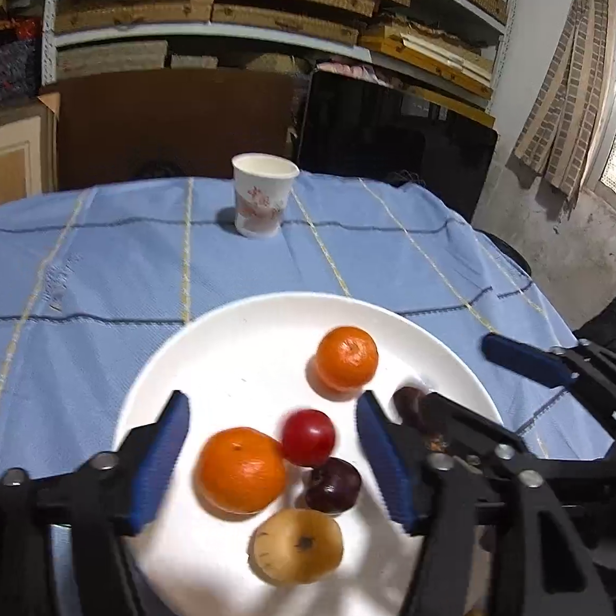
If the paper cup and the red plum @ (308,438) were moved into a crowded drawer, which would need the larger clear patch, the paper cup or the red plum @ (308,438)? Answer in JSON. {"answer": "the paper cup"}
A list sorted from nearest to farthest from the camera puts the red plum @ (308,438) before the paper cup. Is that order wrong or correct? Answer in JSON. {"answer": "correct"}
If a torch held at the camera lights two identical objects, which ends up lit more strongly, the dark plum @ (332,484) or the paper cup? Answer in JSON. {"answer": "the dark plum"}
